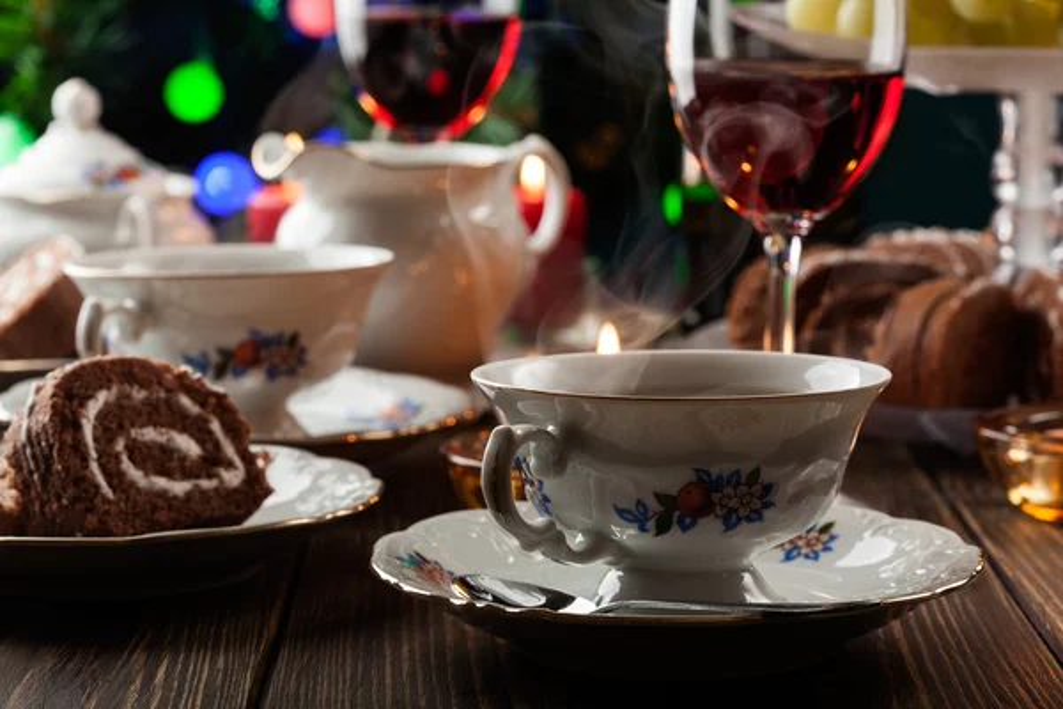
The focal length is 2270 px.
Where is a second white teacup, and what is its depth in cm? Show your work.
Position in the image: (672, 461)
Opposite edges: (484, 475), (853, 444)
Size in pixels = sqrt((853 - 484)**2 + (475 - 444)**2) = 370 px
Actual size ~ 9.4 cm
Distance from the camera = focal length * actual size / size in pixels = 2270 * 9.4 / 370 = 57.7 cm
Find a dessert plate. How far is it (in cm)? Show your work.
Position in the image: (690, 646)
Opposite edges: (381, 576), (977, 571)
Size in pixels = sqrt((977 - 381)**2 + (576 - 571)**2) = 596 px
Actual size ~ 15.4 cm
Distance from the camera = focal length * actual size / size in pixels = 2270 * 15.4 / 596 = 58.7 cm
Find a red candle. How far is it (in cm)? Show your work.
Position in the image: (558, 261)
Opposite edges: (539, 158), (555, 327)
Size in pixels = sqrt((555 - 539)**2 + (327 - 158)**2) = 170 px
Actual size ~ 7.8 cm
Distance from the camera = focal length * actual size / size in pixels = 2270 * 7.8 / 170 = 104.2 cm
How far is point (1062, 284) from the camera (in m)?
0.80
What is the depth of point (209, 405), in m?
0.66
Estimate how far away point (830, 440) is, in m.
0.58
